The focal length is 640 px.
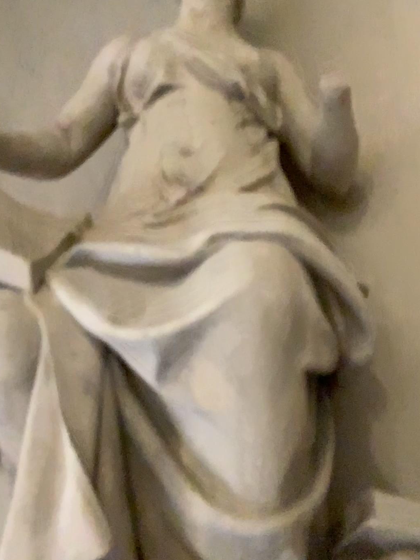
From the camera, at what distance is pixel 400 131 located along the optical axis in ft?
8.84

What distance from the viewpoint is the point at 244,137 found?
228cm

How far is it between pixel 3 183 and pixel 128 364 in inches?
65.4

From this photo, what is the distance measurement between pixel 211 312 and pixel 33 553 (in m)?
0.62

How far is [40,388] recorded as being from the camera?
1.49 m

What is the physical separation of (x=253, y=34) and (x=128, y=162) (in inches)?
52.8

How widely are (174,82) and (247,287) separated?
1.25m

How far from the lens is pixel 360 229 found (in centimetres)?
266

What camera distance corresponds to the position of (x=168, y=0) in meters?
3.42

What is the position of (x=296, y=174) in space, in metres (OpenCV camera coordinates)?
(0.37, -0.45, 2.71)

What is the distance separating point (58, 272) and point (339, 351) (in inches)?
29.2

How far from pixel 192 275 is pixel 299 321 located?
272 millimetres

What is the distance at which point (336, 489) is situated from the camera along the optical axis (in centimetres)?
216

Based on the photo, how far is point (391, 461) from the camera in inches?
91.2

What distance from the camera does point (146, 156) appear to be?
7.41 feet

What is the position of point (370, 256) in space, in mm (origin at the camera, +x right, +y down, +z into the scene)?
(652, -93, 2602)

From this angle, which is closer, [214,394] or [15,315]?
[214,394]

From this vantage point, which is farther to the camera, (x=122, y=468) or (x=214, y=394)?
(x=122, y=468)

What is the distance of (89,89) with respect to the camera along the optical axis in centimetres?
252

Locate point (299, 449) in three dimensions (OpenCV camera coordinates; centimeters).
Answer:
(21, 39, 150)
